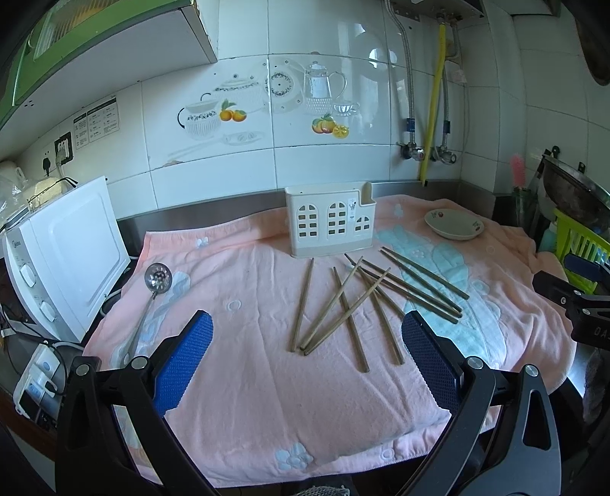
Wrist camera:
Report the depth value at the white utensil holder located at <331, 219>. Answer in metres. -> 0.479 metres
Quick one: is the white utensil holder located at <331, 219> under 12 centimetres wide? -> nope
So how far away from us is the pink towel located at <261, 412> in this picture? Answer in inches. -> 8.4 inches
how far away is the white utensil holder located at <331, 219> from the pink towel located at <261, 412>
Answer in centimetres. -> 37.4 centimetres
